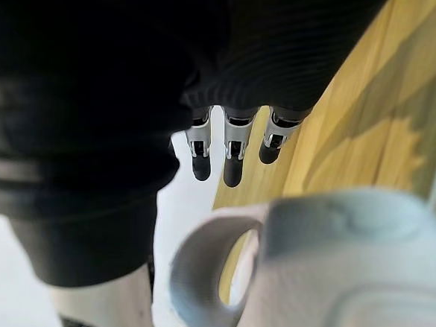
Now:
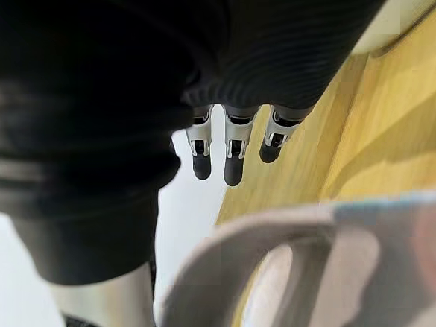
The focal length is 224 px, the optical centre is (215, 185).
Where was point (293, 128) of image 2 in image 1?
on the gripper
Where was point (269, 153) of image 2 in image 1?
on the gripper
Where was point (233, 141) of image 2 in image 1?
on the gripper
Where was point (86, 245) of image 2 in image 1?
on the gripper
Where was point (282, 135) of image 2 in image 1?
on the gripper
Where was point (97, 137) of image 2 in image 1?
on the gripper
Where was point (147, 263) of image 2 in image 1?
on the gripper
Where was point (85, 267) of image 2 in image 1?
on the gripper
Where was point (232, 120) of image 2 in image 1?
on the gripper
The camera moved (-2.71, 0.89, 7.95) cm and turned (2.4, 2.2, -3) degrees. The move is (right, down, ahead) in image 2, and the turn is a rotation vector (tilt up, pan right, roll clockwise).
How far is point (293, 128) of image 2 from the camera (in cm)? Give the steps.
In image 1: it moves with the camera, so can't triangulate
Depth by eye: about 11.4 cm
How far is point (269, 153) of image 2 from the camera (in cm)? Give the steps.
In image 1: it moves with the camera, so can't triangulate
Depth by eye: about 13.9 cm
